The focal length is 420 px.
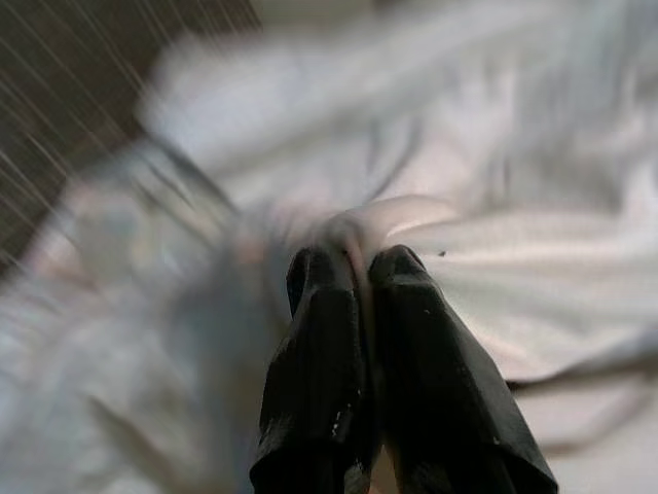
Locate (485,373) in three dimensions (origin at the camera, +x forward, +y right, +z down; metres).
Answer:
(0.062, 0.024, 0.020)

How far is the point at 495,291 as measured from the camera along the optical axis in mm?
109

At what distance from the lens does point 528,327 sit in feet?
0.343

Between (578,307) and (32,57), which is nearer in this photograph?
(578,307)

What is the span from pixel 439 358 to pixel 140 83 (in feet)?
1.069

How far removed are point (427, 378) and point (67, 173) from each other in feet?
1.006

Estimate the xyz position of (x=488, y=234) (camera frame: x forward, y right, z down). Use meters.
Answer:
(0.113, 0.044, -0.002)

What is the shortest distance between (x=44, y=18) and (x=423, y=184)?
0.280m

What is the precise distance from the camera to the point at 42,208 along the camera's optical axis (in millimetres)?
278

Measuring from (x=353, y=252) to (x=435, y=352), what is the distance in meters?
0.034

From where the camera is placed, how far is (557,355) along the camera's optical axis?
0.330 feet

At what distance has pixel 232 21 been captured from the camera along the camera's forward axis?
351 millimetres

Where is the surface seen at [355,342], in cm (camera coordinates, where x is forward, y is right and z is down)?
(6.3, 0.4, 1.5)

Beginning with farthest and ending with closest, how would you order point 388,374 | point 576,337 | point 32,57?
point 32,57 → point 576,337 → point 388,374

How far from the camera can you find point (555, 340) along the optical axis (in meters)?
0.102

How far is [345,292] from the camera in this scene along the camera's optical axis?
6.9cm

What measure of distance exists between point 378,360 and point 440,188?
0.257 ft

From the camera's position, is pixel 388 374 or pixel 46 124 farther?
pixel 46 124

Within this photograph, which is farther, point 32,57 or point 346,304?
point 32,57

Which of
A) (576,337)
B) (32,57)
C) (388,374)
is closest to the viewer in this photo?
(388,374)

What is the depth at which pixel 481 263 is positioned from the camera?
0.367ft

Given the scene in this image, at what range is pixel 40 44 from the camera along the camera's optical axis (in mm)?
267
